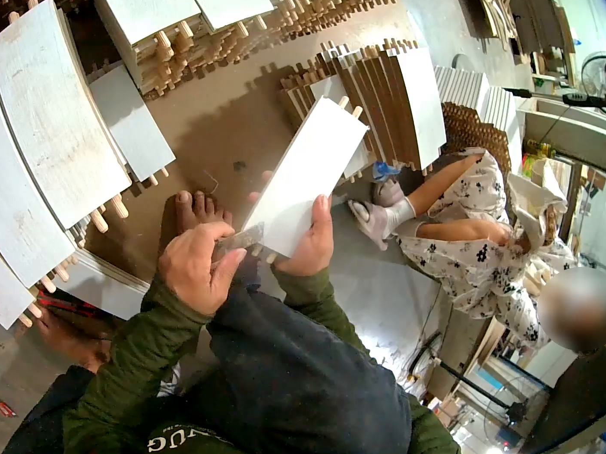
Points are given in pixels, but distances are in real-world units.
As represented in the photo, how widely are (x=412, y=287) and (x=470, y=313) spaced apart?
484 mm

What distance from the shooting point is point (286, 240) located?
29.1 cm

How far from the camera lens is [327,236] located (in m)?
0.280

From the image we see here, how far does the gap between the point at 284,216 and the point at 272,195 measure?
2.6 cm

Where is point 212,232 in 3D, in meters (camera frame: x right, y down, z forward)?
(-0.085, 0.005, 0.239)

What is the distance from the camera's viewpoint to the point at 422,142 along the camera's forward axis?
374 millimetres

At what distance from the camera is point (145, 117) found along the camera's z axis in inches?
12.17

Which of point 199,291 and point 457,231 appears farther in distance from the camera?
point 457,231

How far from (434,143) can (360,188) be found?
389 mm

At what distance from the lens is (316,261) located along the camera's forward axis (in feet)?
0.917

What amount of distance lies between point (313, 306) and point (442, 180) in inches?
24.19

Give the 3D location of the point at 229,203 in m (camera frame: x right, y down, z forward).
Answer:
(-0.130, -0.043, 0.458)

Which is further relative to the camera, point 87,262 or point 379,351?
point 379,351

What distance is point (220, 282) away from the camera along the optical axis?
0.837 feet

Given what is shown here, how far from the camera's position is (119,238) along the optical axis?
361 millimetres

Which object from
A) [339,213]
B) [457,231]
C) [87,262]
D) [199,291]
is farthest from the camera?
[339,213]

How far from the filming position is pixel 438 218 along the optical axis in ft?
2.567

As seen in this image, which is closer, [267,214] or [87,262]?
[267,214]

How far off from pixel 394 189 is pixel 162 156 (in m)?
0.689

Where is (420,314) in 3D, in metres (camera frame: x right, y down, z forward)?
(0.736, 0.532, 1.461)

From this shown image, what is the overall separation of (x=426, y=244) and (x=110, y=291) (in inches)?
30.17

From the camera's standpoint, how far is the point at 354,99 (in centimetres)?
41.5

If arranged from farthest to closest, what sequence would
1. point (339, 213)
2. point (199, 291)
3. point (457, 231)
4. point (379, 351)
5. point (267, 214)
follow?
point (379, 351)
point (339, 213)
point (457, 231)
point (267, 214)
point (199, 291)
